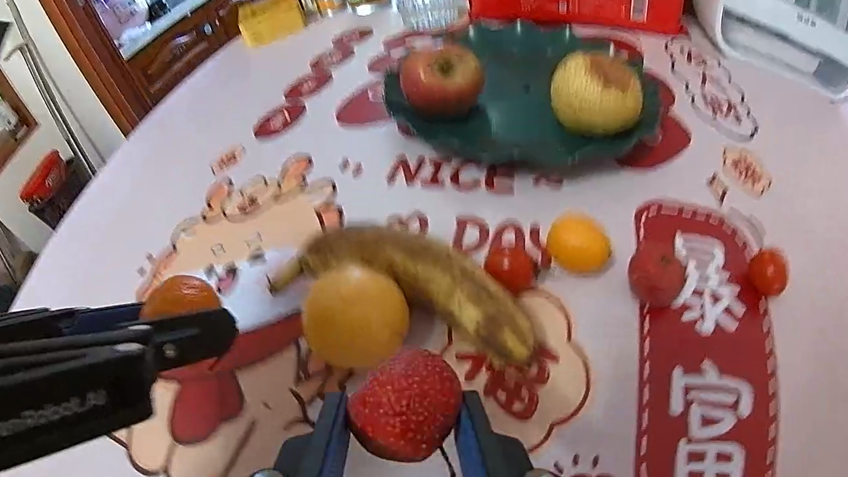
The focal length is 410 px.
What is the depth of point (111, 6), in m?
0.85
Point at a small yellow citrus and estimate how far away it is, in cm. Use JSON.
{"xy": [579, 242], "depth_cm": 20.3}
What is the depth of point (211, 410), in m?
0.22
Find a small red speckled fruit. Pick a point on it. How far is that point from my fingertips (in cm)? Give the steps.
Where the fingertips would meet: pixel (405, 408), depth ≈ 12.9 cm
Small red speckled fruit: pixel (405, 404), depth ≈ 10.8 cm
Ahead = object depth - fingertip depth = 10.8 - 12.9 = -2.1 cm
Right of the fingertips ≈ 0.0 cm
Down from the fingertips ≈ -0.7 cm
Straight-line distance = √(ahead² + right² + down²) = √((-2.1)² + 0.0² + (-0.7)²) = 2.2 cm
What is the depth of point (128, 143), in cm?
46.9
